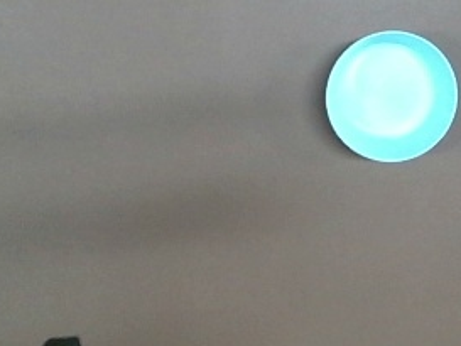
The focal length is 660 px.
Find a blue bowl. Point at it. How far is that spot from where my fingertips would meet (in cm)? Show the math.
Where the fingertips would meet: pixel (277, 345), depth ≈ 16.4 cm
Blue bowl: pixel (392, 97), depth ≈ 62.0 cm
Forward = object depth - fingertip depth = 62.0 - 16.4 = 45.6 cm
Right of the fingertips ≈ 7.9 cm
Down from the fingertips ≈ -6.9 cm
Total distance = √(forward² + right² + down²) = √(45.6² + 7.9² + (-6.9)²) = 46.8 cm
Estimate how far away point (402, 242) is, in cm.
65.9
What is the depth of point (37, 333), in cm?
67.1
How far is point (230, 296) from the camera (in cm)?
66.6
